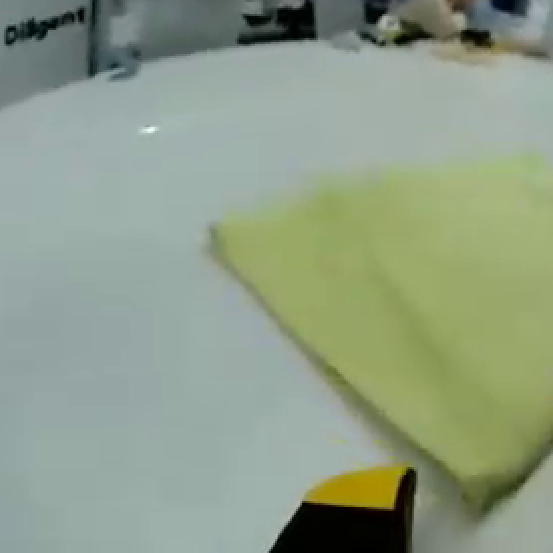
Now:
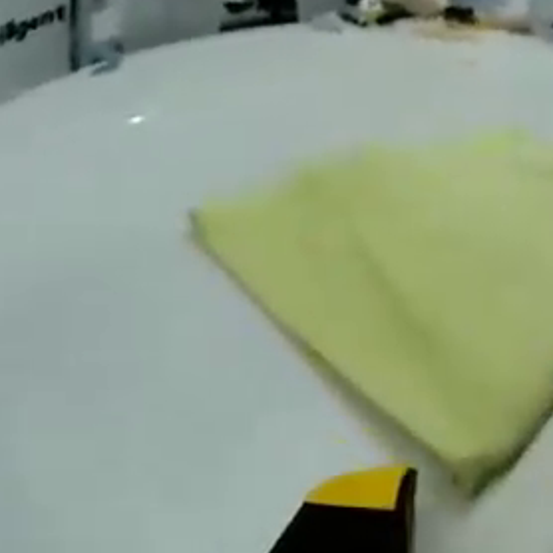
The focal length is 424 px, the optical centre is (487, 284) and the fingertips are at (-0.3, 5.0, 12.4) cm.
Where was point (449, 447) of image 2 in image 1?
[459, 465]
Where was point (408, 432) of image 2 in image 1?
[420, 449]
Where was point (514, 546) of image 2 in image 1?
out of view
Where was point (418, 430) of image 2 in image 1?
[430, 448]
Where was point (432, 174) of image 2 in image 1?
[445, 199]
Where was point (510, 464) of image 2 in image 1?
[518, 484]
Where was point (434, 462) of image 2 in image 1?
[445, 479]
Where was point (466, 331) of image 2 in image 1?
[477, 355]
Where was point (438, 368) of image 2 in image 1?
[449, 390]
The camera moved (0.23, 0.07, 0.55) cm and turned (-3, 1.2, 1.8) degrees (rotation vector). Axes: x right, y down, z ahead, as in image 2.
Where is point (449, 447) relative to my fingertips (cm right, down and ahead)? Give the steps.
In image 1: (459, 465)
Lens distortion: too large to triangulate
Depth by eye ≈ 15.3 cm
Right of the camera ≈ -1.4 cm
Down from the camera ≈ 6.2 cm
From the fingertips = (right, down, depth) - fingertips = (-1.4, 6.2, 15.3) - (-0.3, 5.0, 12.4) = (-1.1, 1.2, 2.9) cm
Between the fingers? no
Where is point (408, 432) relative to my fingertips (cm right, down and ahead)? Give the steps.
In image 1: (420, 449)
Lens distortion: too large to triangulate
Depth by eye ≈ 15.8 cm
Right of the camera ≈ -3.1 cm
Down from the camera ≈ 5.8 cm
From the fingertips = (right, down, depth) - fingertips = (-3.1, 5.8, 15.8) - (-0.3, 5.0, 12.4) = (-2.8, 0.8, 3.4) cm
Between the fingers? no
